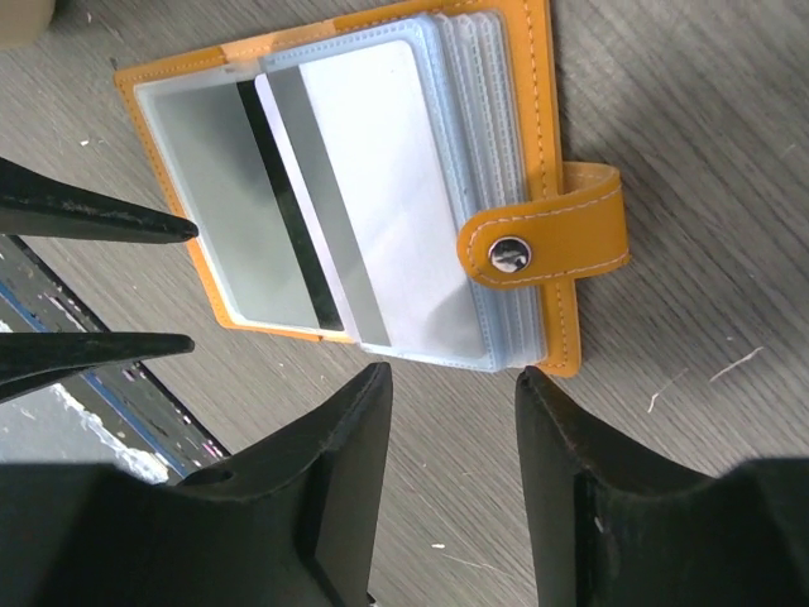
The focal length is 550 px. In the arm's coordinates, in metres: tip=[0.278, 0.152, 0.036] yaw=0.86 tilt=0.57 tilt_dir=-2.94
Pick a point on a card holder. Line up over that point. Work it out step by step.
Card holder: pixel (480, 41)
Going straight down, the gripper lands at: (463, 360)
Gap right in the picture ≈ 0.000 m
Gap up in the picture ≈ 0.082 m
Picture right, in the arm's axes = (cos(yaw), sin(yaw)) = (cos(0.86), sin(0.86)) = (0.652, 0.758)
Picture up, in the arm's axes = (-sin(yaw), cos(yaw)) = (-0.758, 0.652)
Move = gap right × picture right + gap up × picture up = 0.000 × (0.652, 0.758) + 0.082 × (-0.758, 0.652) = (-0.062, 0.053) m
New position = tip + move = (0.278, 0.152) + (-0.062, 0.053) = (0.216, 0.205) m
Length of the move = √((-0.062)² + 0.053²) = 0.082 m
Lined up before moving (within 0.02 m)? 0.082 ≥ 0.02, so no
